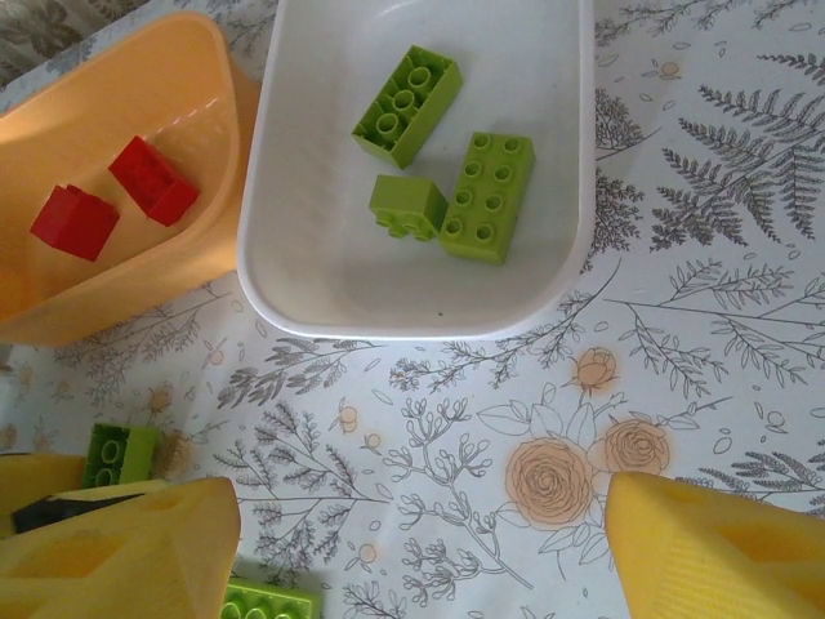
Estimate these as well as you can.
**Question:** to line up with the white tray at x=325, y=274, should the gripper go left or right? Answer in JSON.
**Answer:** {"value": "left"}

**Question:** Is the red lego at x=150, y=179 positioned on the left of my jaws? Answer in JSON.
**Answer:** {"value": true}

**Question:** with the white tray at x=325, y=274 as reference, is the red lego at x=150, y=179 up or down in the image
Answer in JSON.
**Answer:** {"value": "up"}

